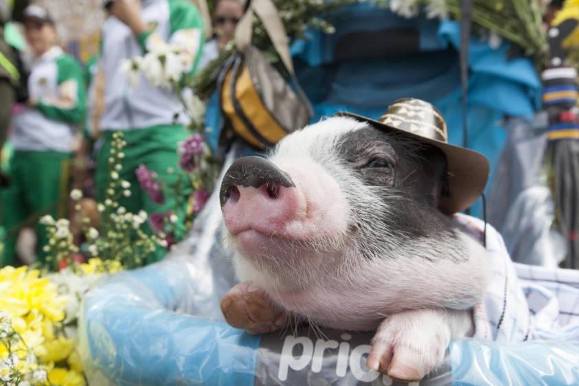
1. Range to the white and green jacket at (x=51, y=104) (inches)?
Looks like 173.0 in.
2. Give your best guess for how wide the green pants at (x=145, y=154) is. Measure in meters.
Approximately 0.380 m.
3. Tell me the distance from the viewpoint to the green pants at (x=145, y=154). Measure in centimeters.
I'd say 357.4 cm.
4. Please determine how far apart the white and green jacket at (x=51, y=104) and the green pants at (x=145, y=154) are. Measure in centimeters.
About 112.4 cm apart.
